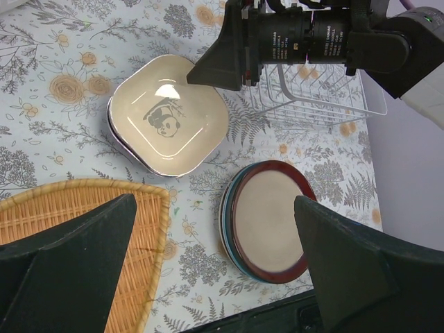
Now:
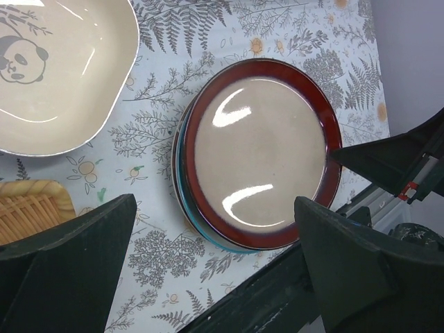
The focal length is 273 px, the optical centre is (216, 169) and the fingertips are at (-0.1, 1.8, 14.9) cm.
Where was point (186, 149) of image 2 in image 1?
[233, 199]
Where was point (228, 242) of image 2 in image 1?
[247, 268]
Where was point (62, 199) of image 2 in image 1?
[166, 200]
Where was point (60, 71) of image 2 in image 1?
[181, 135]
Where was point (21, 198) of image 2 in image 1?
[147, 194]
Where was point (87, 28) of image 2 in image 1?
[202, 117]
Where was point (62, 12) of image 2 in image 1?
[192, 108]
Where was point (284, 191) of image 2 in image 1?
[284, 244]
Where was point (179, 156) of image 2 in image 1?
[227, 202]
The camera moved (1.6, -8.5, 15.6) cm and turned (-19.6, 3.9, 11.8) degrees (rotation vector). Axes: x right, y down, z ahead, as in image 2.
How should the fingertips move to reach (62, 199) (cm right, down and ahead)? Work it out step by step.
Same point in image 1: (166, 200)
Lens distortion: small
Corrected for the turn = (166, 200) rotated by (19.6, -3.9, -11.8) degrees = (143, 118)
Parallax in x = 143 - 62 = 81 px
Pixels from centre = 143 - 216 = -73 px
Depth = (focal length · move right - pixels from centre · move ahead) / parallax = (273 · 1.6 - (-73) · 15.6) / 81 = (436.8 - (-1138.8)) / 81 = 1575.6 / 81 = 19.5 cm
Right of the camera = (x - centre x) · depth / focal length = (62 - 216) · 19.5 / 273 = -11.0 cm
Down from the camera = (y - centre y) · depth / focal length = (199 - 169) · 19.5 / 273 = 2.1 cm
Offset = (right, down, depth) - fingertips = (-11.0, 2.1, 19.5) - (-0.1, 1.8, 14.9) = (-10.9, 0.3, 4.6) cm
Would the fingertips close on that exact spot? no
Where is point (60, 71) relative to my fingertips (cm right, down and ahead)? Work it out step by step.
Same point in image 1: (181, 135)
Lens distortion: small
Corrected for the turn = (181, 135) rotated by (19.6, -3.9, -11.8) degrees = (140, 43)
Parallax in x = 140 - 60 = 80 px
Pixels from centre = 140 - 216 = -76 px
Depth = (focal length · move right - pixels from centre · move ahead) / parallax = (273 · 1.6 - (-76) · 15.6) / 80 = (436.8 - (-1185.6)) / 80 = 1622.4 / 80 = 20.3 cm
Right of the camera ≈ -11.8 cm
Down from the camera ≈ -7.4 cm
Offset = (right, down, depth) - fingertips = (-11.8, -7.4, 20.3) - (-0.1, 1.8, 14.9) = (-11.7, -9.2, 5.4) cm
Would the fingertips close on that exact spot? no
